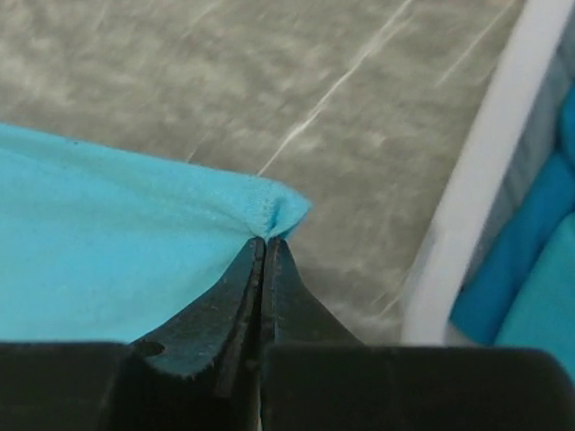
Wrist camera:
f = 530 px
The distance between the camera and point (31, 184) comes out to 0.234 metres.
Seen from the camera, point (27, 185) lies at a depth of 0.234 metres.
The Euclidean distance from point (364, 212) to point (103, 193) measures 0.131 metres.
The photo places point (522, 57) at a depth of 0.186 metres.
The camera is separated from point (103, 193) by 0.234 metres.
